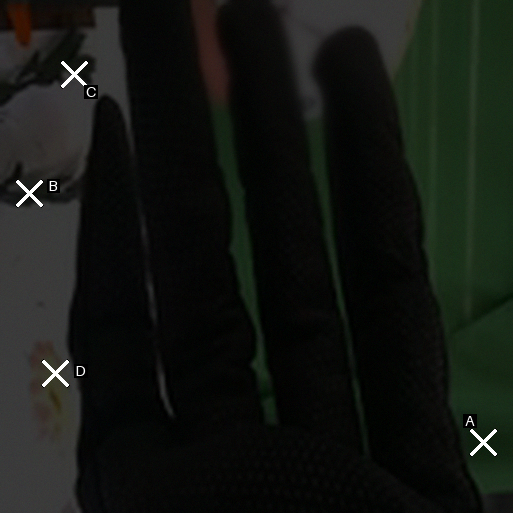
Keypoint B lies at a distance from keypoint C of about 5.5 cm.
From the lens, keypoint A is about 115.8 cm away.
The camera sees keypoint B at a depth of 22.5 cm.
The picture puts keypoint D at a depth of 24.3 cm.
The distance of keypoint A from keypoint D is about 120.3 cm.
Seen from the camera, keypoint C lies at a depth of 25.9 cm.
